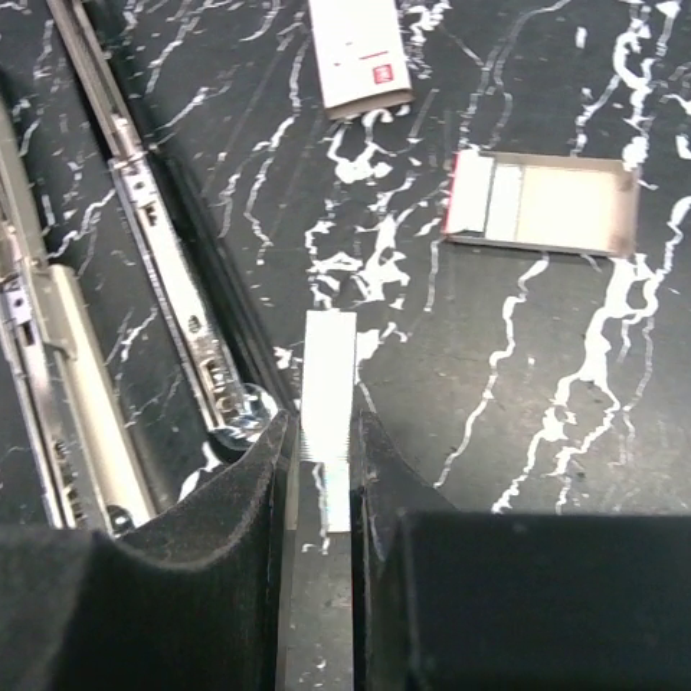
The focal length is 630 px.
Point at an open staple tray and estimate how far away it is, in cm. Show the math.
Pixel: (546, 202)
Edge pixels: (453, 194), (636, 210)
Size in pixels = sqrt((636 - 453)**2 + (210 - 194)**2) = 184 px
Actual size ~ 7.6 cm
Depth = focal length * actual size / size in pixels = 630 * 7.6 / 184 = 26.0 cm
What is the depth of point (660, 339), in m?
0.251
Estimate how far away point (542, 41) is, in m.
0.283
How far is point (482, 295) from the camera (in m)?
0.267
